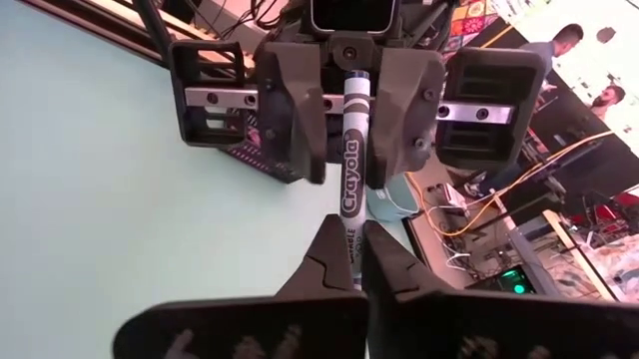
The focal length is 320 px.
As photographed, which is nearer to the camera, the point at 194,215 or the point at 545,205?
the point at 194,215

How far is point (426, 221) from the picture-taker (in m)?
2.70

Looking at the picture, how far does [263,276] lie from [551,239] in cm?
274.0

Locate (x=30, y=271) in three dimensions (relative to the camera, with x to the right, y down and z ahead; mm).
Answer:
(-227, 71, 250)

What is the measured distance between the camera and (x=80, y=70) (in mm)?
379

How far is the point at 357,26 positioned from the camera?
0.20m

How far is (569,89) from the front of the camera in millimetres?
2605

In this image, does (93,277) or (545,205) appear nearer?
(93,277)

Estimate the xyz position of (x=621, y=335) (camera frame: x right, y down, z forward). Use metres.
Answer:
(0.036, 0.019, 0.039)

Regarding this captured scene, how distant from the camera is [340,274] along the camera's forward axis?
0.07m

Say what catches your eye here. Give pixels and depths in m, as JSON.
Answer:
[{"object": "blue-grey crayon", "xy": [350, 175], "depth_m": 0.106}]

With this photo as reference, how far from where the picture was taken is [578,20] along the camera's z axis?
253.6 cm

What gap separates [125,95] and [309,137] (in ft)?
1.24

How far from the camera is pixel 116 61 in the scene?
1.395ft

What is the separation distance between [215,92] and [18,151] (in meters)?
0.24

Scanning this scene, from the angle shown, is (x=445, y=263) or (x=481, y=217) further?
(x=481, y=217)

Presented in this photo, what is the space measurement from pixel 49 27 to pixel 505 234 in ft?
9.98

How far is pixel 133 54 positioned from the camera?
45.3 centimetres
